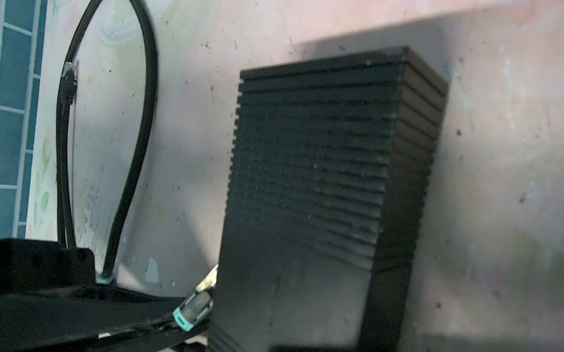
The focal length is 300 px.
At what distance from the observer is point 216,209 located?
167 millimetres

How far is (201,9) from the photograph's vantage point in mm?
198

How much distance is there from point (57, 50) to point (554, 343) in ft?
1.945

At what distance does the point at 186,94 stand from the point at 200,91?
1.7 centimetres

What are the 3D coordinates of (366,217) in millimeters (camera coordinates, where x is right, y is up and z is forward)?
(22, -10, 74)

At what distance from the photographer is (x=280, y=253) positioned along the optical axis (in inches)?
3.65

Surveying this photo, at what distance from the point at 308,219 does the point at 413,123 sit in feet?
0.124

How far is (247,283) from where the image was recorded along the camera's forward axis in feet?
0.333

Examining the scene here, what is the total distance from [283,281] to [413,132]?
2.16 inches

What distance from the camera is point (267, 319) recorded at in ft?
0.307

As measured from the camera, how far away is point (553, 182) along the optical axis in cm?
6.7

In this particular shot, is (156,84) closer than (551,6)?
No

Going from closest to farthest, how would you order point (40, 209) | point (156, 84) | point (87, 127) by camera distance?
point (156, 84)
point (87, 127)
point (40, 209)

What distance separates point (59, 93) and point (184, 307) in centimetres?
36.9

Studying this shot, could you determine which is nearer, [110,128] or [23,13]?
[110,128]

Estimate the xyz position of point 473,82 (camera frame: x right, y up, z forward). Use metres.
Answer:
(0.055, 0.025, 0.083)

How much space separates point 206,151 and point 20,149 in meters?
0.593

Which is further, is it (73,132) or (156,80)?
(73,132)

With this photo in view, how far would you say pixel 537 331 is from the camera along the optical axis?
0.212 feet

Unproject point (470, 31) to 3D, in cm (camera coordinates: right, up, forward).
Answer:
(5.5, 3.9, 8.5)

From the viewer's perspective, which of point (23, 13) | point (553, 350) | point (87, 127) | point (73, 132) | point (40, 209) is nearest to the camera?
point (553, 350)

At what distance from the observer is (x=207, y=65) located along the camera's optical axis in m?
0.187

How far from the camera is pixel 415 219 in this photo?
0.274 feet
